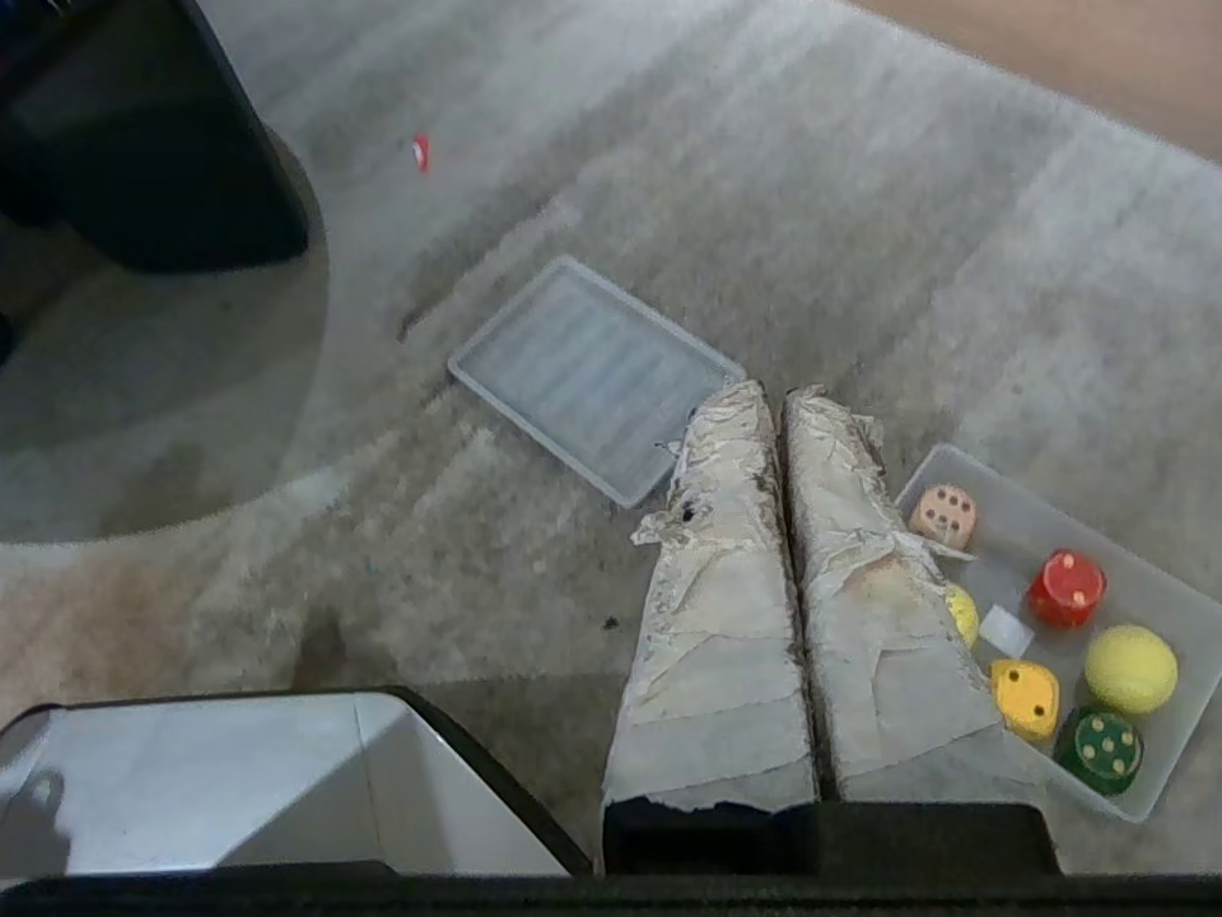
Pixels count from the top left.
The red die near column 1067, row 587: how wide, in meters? I'd estimate 0.050 m.
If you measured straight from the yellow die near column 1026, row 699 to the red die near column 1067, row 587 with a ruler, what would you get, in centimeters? About 9.8 cm, straight-line.
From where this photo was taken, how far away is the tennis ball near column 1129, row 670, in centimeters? The tennis ball near column 1129, row 670 sits about 61.0 cm away.
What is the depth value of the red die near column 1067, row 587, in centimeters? It's about 64.4 cm away.
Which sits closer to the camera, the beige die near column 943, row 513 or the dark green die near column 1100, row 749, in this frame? It looks like the dark green die is nearer.
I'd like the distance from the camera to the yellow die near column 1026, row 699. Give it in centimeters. The camera is 61.0 cm from the yellow die near column 1026, row 699.
